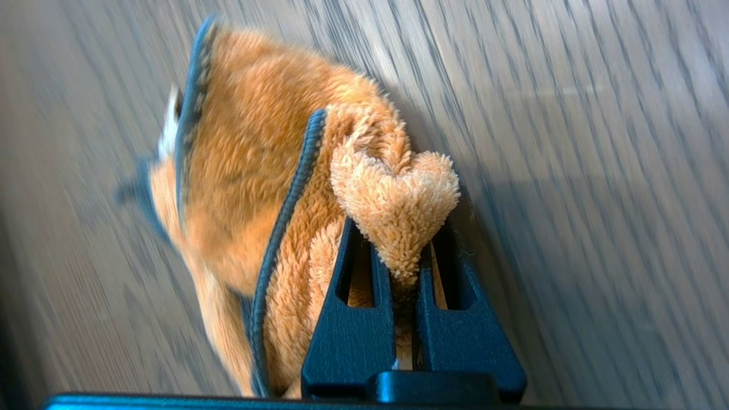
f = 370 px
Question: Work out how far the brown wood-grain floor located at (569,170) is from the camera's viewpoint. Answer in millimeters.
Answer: 107 millimeters

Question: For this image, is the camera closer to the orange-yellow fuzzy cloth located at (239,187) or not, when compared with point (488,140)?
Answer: no

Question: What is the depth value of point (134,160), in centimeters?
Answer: 18.3 centimeters

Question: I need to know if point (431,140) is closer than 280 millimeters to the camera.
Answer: yes

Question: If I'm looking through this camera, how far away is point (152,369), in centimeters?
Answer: 22.9 centimeters

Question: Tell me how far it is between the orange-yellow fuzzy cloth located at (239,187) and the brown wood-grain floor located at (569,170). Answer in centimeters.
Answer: 11.0 centimeters

